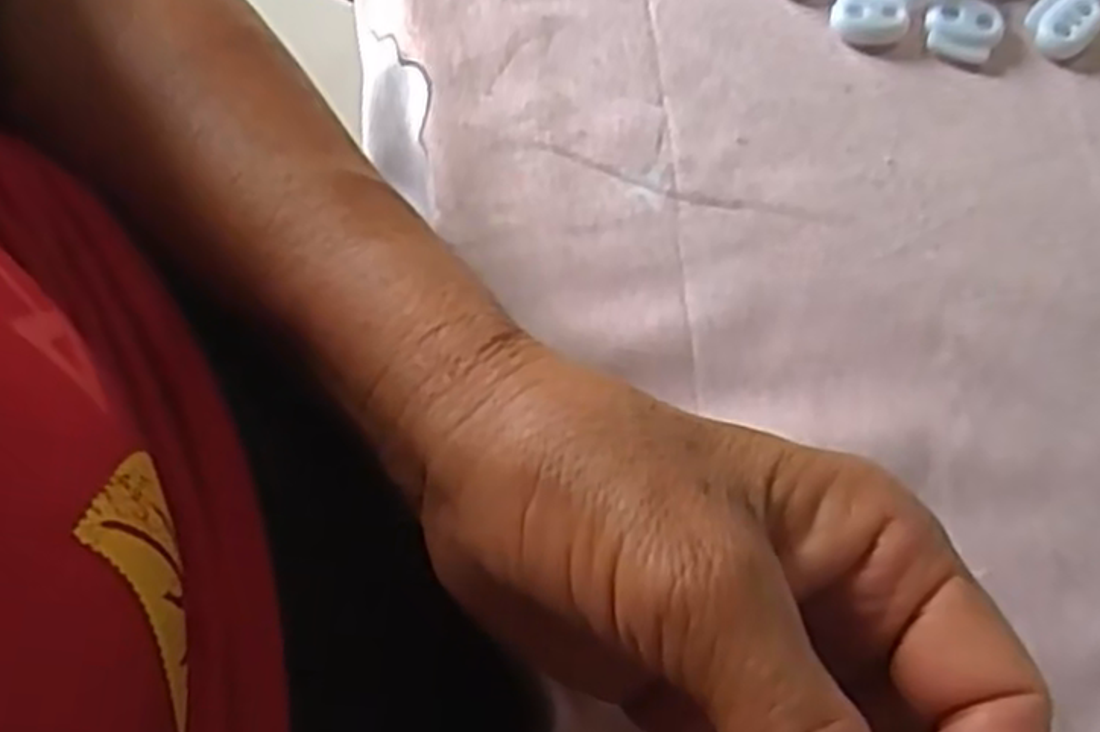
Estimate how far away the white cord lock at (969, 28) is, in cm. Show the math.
Opposite edges: (924, 32), (1005, 32)
Real size ≈ 2.3 cm
Apparent size = 1005 − 924 = 81 px
Focal length ≈ 1050 px
Distance = focal length × real size ÷ apparent size = 1050 × 2.3 ÷ 81 = 29.8 cm
